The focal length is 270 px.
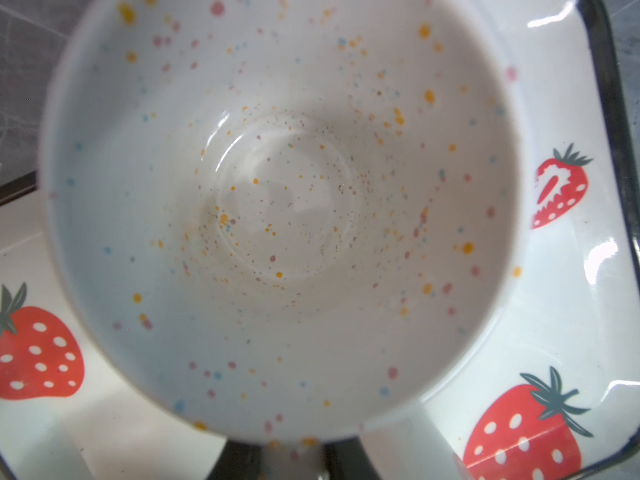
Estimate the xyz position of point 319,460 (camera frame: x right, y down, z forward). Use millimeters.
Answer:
(0, 47, 62)

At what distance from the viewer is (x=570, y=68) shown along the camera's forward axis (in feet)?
0.484

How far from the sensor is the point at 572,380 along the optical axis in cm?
18.6

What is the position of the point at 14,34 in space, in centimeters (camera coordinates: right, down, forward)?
(-14.6, -9.2, 11.2)

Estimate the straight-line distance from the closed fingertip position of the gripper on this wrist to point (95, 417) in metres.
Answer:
0.133

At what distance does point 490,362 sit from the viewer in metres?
0.176

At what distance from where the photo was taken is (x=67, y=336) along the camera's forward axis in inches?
5.19

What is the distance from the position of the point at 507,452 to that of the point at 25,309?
293mm

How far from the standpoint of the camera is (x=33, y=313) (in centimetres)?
12.7

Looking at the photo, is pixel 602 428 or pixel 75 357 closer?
pixel 75 357

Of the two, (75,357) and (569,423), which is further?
(569,423)

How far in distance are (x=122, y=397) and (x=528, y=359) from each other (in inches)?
9.46

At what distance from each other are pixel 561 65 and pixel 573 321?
0.442 feet

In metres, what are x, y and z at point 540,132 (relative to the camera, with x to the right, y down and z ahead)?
(0.117, -0.054, 0.157)

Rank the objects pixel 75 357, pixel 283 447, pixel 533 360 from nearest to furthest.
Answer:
pixel 283 447, pixel 75 357, pixel 533 360

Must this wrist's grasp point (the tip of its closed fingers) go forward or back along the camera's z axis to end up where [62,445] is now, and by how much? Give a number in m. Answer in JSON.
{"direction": "forward", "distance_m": 0.044}

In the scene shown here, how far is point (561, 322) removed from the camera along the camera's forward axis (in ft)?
0.585

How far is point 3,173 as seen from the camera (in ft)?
0.392

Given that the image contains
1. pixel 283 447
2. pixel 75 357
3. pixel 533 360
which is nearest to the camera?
pixel 283 447

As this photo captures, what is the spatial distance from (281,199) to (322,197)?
0.021m

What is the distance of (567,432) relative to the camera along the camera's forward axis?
0.189m

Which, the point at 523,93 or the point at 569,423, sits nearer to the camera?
the point at 523,93

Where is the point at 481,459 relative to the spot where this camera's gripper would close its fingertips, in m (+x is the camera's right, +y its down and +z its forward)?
(0.112, 0.081, 0.090)

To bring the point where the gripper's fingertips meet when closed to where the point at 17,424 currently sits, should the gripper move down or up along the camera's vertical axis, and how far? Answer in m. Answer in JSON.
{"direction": "down", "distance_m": 0.042}

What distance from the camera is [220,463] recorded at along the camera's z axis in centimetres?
5.6

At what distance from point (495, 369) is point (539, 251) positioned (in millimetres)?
71

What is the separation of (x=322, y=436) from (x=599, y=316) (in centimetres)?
20.3
